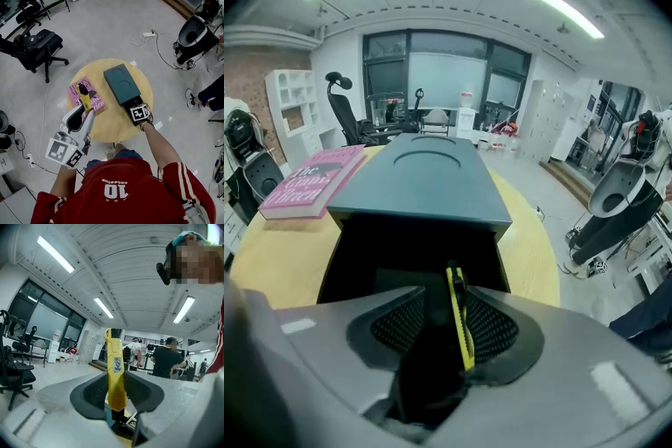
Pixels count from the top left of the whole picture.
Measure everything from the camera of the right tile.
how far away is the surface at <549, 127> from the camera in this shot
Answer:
6.5 feet
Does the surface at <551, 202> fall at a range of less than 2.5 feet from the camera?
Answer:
Nope
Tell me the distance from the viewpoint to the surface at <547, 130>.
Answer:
6.7 feet
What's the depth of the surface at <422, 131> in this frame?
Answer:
6.4 feet
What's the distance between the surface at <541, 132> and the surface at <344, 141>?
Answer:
13.7 feet
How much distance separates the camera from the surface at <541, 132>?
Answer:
6.9 feet
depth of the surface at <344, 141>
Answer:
6.9 feet
